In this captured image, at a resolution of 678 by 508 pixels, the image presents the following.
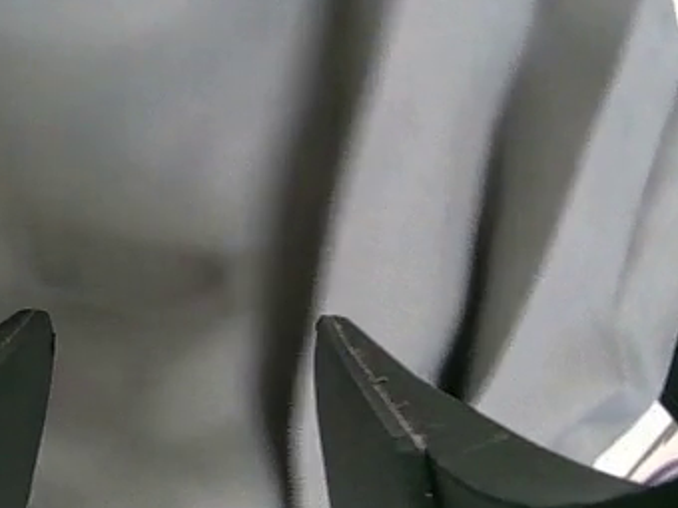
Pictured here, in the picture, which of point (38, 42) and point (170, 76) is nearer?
point (38, 42)

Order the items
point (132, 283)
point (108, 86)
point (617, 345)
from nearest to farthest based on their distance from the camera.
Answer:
point (108, 86), point (132, 283), point (617, 345)

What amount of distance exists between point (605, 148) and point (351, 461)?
15.3cm

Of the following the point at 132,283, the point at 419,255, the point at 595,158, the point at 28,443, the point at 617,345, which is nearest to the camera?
the point at 28,443

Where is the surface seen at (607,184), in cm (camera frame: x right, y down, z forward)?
(7.6, -2.0, 24.1)

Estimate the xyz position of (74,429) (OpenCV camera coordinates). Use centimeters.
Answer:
(-6.2, 4.2, 17.8)

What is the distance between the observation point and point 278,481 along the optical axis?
0.190m

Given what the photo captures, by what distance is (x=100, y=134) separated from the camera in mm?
155

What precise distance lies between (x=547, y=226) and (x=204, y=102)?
109 millimetres

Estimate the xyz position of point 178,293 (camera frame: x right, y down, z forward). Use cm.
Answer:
(-3.8, 1.0, 18.3)

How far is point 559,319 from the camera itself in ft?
0.801

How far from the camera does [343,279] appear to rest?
0.189 metres

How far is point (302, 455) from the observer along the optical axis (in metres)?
0.192

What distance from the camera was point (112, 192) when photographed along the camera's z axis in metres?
0.163

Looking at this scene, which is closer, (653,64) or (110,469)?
(110,469)

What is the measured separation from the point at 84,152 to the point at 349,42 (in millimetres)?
64

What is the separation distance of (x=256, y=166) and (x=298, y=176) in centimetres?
1.1

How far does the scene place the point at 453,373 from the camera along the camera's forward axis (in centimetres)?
23.4

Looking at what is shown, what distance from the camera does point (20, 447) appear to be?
0.122 m

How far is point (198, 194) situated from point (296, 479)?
7.3cm

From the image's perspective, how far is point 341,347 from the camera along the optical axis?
0.124 m

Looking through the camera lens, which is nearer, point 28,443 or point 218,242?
point 28,443

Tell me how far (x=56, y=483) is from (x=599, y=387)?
0.579 ft
